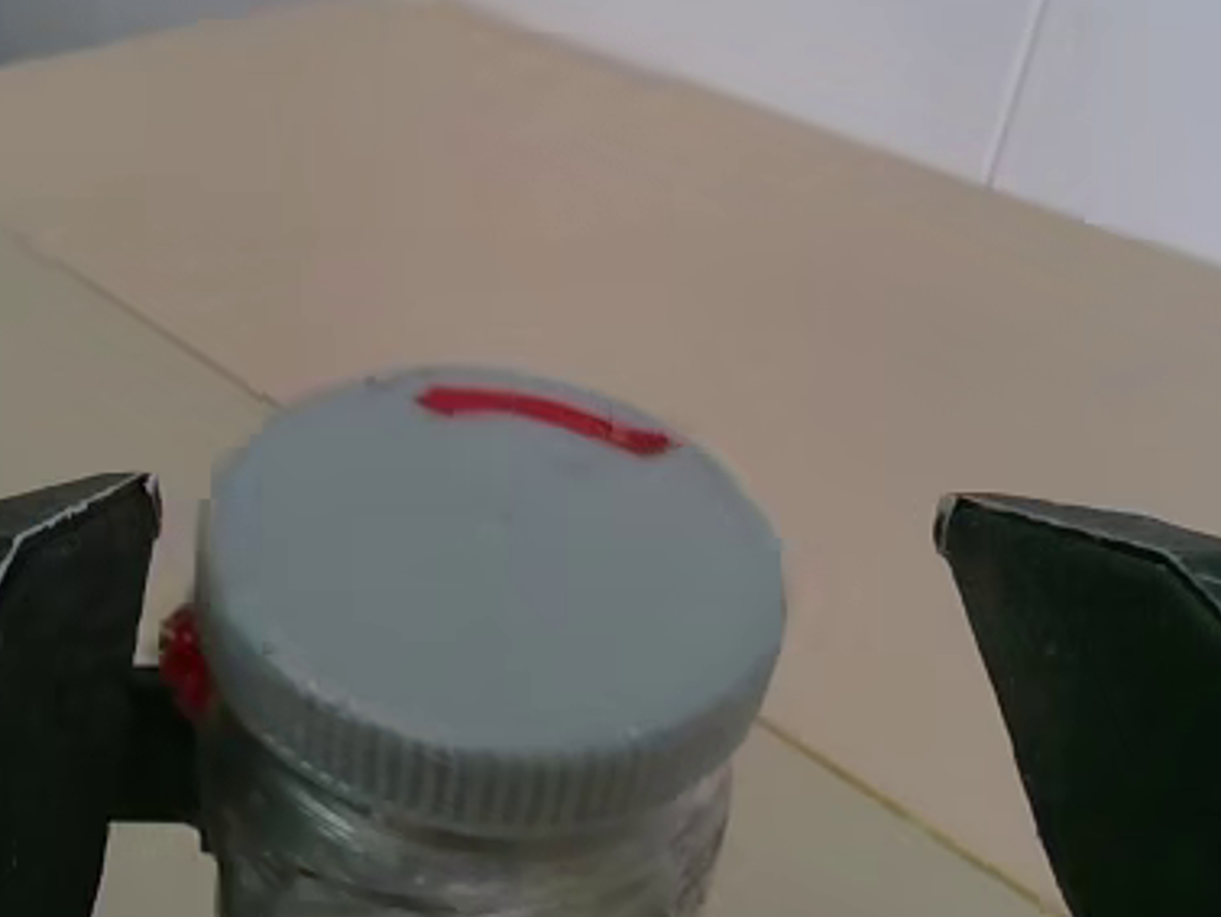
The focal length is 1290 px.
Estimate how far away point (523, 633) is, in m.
0.080
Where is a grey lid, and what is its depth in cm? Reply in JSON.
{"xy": [493, 620], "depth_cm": 8.1}
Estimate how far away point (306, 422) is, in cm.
9.7
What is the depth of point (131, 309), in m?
0.445
